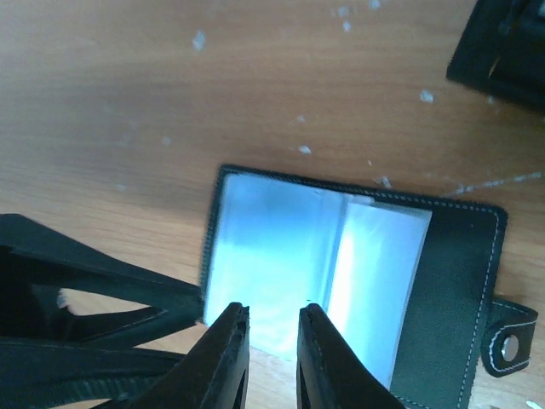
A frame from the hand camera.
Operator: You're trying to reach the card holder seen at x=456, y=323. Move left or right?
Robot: My answer: right.
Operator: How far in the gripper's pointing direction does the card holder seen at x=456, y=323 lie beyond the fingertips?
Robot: Roughly 4.2 cm ahead of the tips.
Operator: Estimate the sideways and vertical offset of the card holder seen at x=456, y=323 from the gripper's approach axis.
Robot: It's 8.4 cm right and 4.9 cm down in the gripper's frame.
